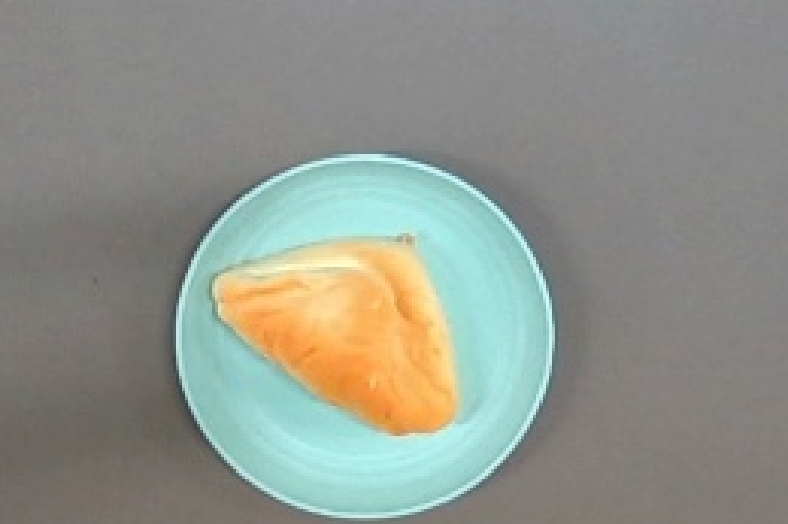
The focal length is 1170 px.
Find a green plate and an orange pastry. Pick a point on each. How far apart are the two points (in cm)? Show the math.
Green plate: pixel (280, 437), depth ≈ 64.0 cm
Orange pastry: pixel (347, 316), depth ≈ 59.5 cm
Difference across the image ≈ 7.8 cm
Depth difference = 64.0 - 59.5 = 4.5 cm
Straight-line distance = √(difference across the image² + depth difference²) = √(7.8² + 4.5²) = 9.0 cm
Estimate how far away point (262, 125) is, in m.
0.619
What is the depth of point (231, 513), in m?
0.661
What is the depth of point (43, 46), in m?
0.613
